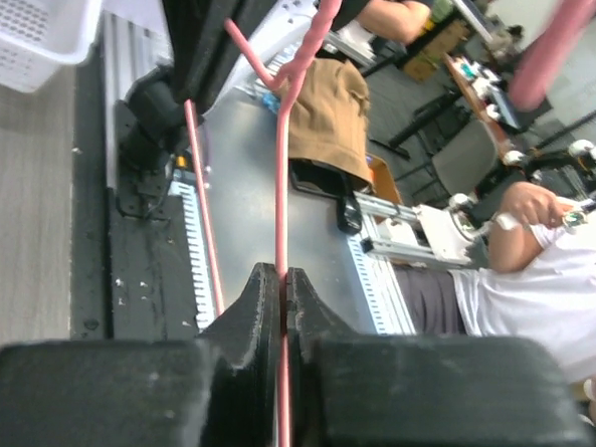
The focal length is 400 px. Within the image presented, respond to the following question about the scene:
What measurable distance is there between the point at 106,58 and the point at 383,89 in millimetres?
3596

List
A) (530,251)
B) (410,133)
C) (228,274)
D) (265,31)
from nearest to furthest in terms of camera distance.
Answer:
(265,31) < (228,274) < (530,251) < (410,133)

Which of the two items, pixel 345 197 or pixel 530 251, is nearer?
pixel 345 197

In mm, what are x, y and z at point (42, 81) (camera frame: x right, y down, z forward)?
(-316, -175, 476)

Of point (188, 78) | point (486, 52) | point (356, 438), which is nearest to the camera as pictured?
point (356, 438)

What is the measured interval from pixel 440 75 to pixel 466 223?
436.5 centimetres

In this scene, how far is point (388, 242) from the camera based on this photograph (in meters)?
0.864

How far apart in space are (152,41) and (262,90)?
0.249 m

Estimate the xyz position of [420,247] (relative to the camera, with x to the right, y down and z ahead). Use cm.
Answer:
(29.1, 5.7, 94.5)

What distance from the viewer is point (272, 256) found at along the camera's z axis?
2.116 feet

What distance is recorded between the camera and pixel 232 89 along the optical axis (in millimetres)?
807

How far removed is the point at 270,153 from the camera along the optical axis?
78.7cm

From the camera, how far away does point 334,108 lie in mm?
818

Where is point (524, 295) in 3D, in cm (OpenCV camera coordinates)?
(59.9, 19.2, 105.0)

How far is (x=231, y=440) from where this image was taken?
47 millimetres

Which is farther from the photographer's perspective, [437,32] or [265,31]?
[437,32]

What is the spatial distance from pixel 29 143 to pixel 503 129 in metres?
3.213

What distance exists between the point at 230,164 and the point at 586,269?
0.919 m

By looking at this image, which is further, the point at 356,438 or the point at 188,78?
the point at 188,78

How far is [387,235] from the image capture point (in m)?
0.919

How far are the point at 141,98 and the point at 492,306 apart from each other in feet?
3.344

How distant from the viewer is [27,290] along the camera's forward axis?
38.8 cm

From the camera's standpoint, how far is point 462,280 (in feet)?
3.726
